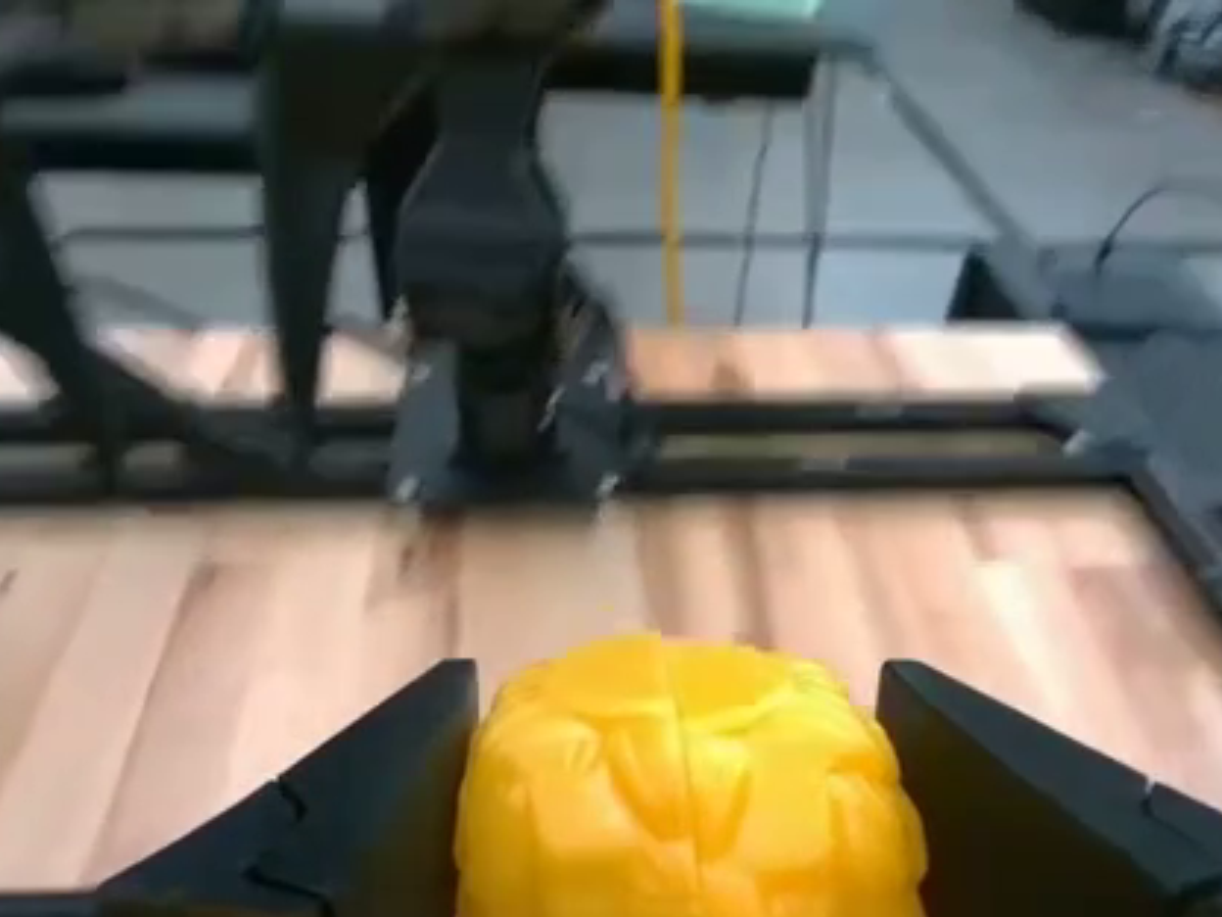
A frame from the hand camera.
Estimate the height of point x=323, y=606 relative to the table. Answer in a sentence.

It's 0.0 cm up.

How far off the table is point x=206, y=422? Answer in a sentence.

Its height is 5.0 cm.

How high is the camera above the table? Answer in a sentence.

The camera is at 36.0 cm.

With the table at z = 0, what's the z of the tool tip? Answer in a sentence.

The tips are 27.1 cm up.

